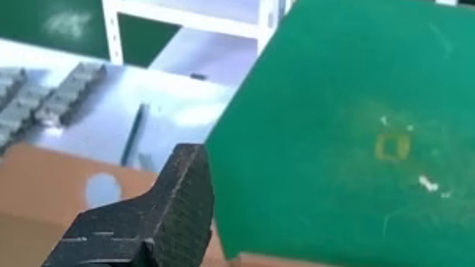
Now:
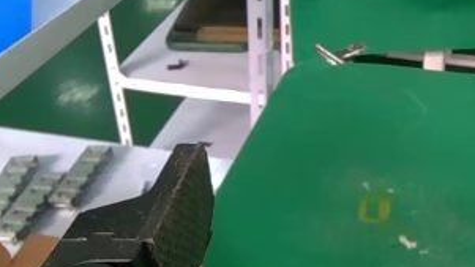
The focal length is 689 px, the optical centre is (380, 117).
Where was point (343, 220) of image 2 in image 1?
[359, 155]
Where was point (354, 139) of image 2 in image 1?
[372, 71]
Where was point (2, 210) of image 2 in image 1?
out of view
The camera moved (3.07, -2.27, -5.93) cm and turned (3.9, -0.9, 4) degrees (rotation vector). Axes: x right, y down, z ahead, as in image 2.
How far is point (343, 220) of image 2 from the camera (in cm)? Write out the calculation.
In image 1: (359, 155)
Lens distortion: small
With the camera's turn undone = (359, 155) rotated by (-3.9, 0.9, -4) degrees = (374, 203)
Disparity in x = 374 - 343 = 31 px
Pixels from centre = 374 - 380 = -6 px
Depth = (focal length · move right - pixels from centre · move ahead) / disparity = (689 · 3.07 - (-6) · (-5.93)) / 31 = (2115.23 - 35.58) / 31 = 2079.65 / 31 = 67.1 cm
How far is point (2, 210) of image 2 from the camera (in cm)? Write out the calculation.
In image 1: out of view, so can't triangulate
Estimated depth ≈ 80.0 cm
